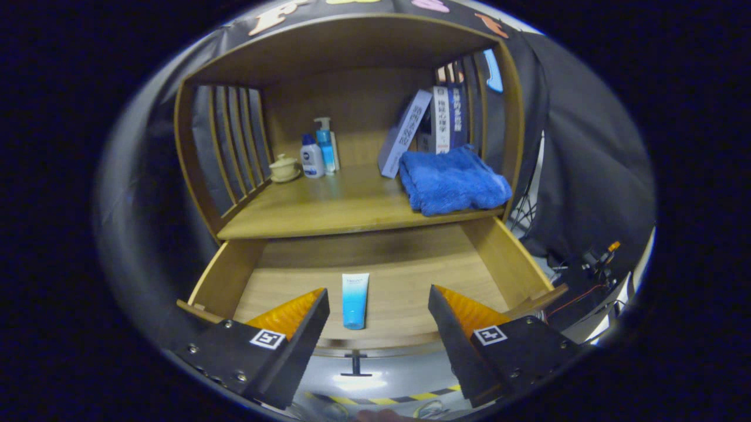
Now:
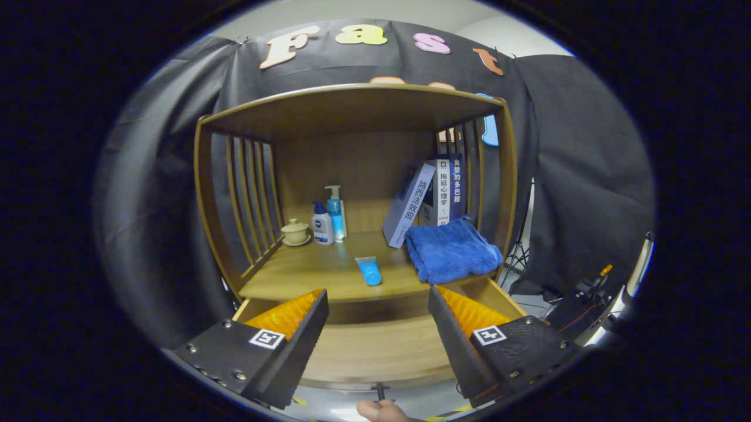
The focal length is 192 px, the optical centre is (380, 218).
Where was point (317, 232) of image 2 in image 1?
[305, 165]
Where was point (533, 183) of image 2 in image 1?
[543, 137]
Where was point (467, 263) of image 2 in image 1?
[468, 190]
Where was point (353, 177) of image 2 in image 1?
[345, 111]
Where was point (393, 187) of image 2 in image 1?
[389, 120]
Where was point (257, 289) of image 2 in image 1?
[238, 228]
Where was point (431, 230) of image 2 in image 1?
[428, 156]
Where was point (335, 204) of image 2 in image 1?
[324, 135]
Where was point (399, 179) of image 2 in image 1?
[395, 112]
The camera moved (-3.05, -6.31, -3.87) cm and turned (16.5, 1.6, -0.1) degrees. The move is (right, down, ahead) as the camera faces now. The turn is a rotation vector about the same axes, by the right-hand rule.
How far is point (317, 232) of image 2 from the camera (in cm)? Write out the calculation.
Same point in image 1: (305, 165)
Lens distortion: too large to triangulate
Estimated depth: about 53.5 cm
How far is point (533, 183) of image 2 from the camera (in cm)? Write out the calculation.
Same point in image 1: (543, 137)
Lens distortion: too large to triangulate
Estimated depth: about 85.0 cm
